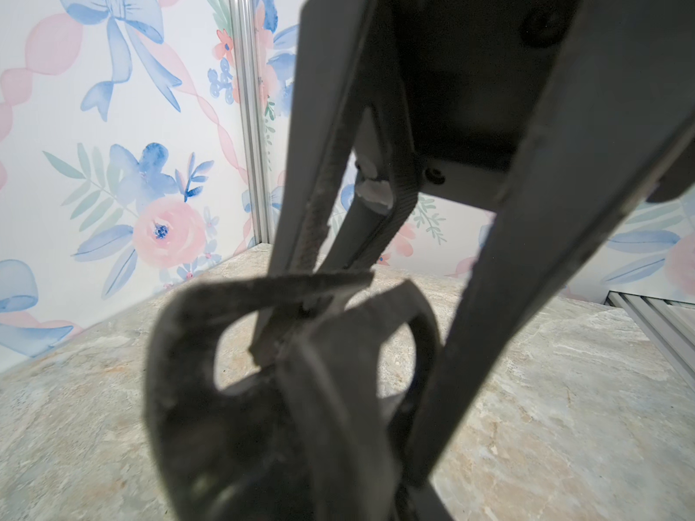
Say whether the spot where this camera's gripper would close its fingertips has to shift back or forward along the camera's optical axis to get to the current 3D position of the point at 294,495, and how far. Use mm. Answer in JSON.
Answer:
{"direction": "back", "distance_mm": 43}

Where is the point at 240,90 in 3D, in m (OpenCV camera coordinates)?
(-0.232, -0.344, 0.630)

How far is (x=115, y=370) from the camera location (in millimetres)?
331

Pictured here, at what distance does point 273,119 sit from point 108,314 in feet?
1.567

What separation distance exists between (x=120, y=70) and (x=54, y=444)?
453mm

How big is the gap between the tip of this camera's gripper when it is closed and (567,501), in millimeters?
245

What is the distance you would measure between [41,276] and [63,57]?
0.862ft

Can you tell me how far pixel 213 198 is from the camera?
609 mm

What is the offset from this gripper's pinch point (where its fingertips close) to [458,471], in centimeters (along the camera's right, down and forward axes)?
(9.4, 11.1, 14.6)

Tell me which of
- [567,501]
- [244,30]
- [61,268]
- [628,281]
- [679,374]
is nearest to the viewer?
[567,501]

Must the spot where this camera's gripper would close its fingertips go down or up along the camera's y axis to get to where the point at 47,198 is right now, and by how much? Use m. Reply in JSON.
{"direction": "up", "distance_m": 0.127}

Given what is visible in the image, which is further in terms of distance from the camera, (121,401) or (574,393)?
(574,393)

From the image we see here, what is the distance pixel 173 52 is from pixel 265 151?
238 millimetres

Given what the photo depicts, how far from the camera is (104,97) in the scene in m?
0.405

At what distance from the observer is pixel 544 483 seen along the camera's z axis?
23.5cm

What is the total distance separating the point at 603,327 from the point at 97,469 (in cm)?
60.4

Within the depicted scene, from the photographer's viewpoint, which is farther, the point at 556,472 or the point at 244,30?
the point at 244,30

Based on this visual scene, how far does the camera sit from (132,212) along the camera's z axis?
1.513ft

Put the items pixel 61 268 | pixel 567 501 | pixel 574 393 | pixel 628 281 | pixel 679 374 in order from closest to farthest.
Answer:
pixel 567 501 → pixel 574 393 → pixel 679 374 → pixel 61 268 → pixel 628 281

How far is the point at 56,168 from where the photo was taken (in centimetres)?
36.7

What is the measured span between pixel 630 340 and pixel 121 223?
2.461ft

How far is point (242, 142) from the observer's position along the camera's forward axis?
2.173ft

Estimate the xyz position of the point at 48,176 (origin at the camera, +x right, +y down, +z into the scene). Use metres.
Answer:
(-0.381, -0.100, 0.360)

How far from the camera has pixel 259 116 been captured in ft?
2.159

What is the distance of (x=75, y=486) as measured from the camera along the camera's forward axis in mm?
221

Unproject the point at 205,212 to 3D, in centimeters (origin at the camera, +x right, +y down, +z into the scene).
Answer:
(-29.4, -9.2, 59.6)

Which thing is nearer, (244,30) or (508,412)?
(508,412)
